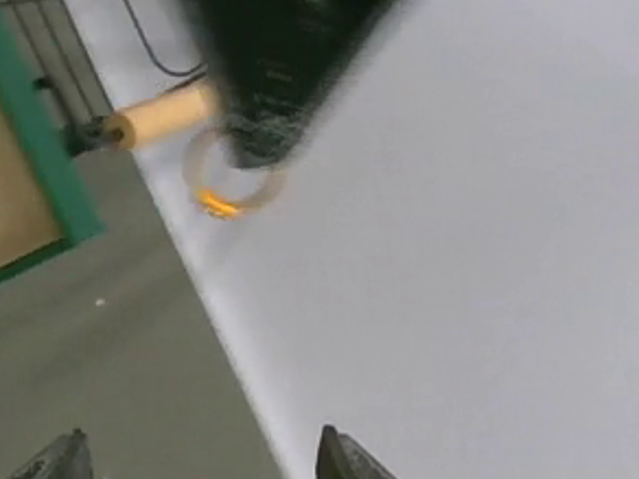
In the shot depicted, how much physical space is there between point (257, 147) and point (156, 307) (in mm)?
491

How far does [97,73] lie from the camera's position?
68.8cm

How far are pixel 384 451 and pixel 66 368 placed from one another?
299 mm

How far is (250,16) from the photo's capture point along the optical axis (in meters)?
0.169

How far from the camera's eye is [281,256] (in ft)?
2.322

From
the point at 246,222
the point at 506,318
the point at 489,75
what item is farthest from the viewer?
the point at 246,222

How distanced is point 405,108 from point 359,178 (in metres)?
0.063

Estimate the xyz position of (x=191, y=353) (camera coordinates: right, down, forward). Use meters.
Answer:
(-0.104, 0.092, 0.682)

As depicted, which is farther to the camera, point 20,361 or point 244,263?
point 244,263

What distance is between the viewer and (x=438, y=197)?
65.2 cm

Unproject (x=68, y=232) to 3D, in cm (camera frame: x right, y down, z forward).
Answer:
(-8.2, -0.2, 27.7)

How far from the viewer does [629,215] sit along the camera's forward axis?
0.612m

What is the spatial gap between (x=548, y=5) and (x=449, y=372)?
0.277 metres

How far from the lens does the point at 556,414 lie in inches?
26.31

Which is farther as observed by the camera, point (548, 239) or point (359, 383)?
point (359, 383)

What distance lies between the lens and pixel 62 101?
0.634 metres

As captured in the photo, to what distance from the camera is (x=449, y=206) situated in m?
0.651

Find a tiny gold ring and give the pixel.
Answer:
(230, 189)
